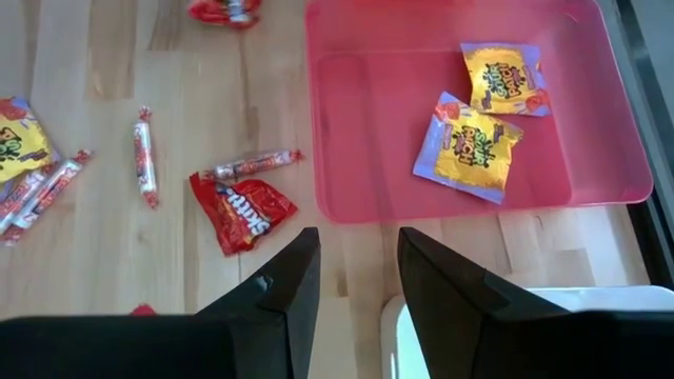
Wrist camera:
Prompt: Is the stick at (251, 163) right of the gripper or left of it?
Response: left

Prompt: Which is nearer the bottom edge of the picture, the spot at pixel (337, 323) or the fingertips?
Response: the spot at pixel (337, 323)

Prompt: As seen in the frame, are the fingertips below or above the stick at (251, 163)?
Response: below

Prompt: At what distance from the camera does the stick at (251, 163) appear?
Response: 11.6 inches

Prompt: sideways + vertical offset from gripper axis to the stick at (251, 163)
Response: 3.3 inches left, 1.1 inches down

